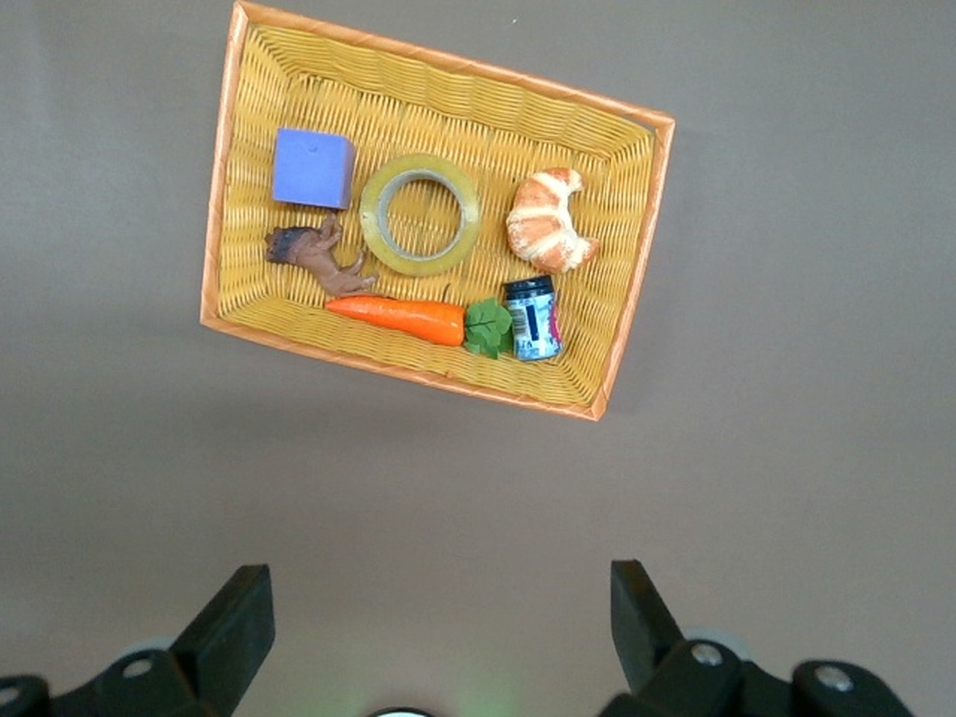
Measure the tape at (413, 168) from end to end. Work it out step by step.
Actual size ≈ 11.2 cm
Opposite edges: (420, 154), (420, 275)
Size in pixels = 275 - 154 = 121 px
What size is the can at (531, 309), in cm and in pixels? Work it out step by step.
Actual size ≈ 7.7 cm
Opposite edges: (526, 280), (541, 359)
Size in pixels = √((541 - 526)² + (359 - 280)²) = 80 px
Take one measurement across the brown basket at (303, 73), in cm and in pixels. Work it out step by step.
Actual size ≈ 39.2 cm
Opposite edges: (213, 163), (644, 270)
Size in pixels = √((644 - 213)² + (270 - 163)²) = 444 px
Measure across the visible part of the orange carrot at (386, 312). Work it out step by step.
Actual size ≈ 14.0 cm
Opposite edges: (328, 300), (464, 328)
Size in pixels = √((464 - 328)² + (328 - 300)²) = 139 px
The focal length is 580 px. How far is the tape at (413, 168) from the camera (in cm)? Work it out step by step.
Depth = focal length × actual size / size in pixels = 580 × 11.2 / 121 = 53.7 cm
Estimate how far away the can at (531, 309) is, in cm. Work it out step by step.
Depth = focal length × actual size / size in pixels = 580 × 7.7 / 80 = 55.8 cm
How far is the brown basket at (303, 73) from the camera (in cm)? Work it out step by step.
Depth = focal length × actual size / size in pixels = 580 × 39.2 / 444 = 51.2 cm
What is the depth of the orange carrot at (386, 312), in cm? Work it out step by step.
Depth = focal length × actual size / size in pixels = 580 × 14.0 / 139 = 58.4 cm
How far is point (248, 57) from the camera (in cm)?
48.3
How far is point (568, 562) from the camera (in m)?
0.65
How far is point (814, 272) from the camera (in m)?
0.59
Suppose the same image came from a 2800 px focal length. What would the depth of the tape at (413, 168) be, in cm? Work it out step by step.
Depth = focal length × actual size / size in pixels = 2800 × 11.2 / 121 = 259.2 cm
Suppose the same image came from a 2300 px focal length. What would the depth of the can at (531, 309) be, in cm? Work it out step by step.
Depth = focal length × actual size / size in pixels = 2300 × 7.7 / 80 = 221.4 cm
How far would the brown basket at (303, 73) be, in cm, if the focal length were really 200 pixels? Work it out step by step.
Depth = focal length × actual size / size in pixels = 200 × 39.2 / 444 = 17.7 cm
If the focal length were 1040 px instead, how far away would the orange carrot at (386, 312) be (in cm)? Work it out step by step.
Depth = focal length × actual size / size in pixels = 1040 × 14.0 / 139 = 104.7 cm
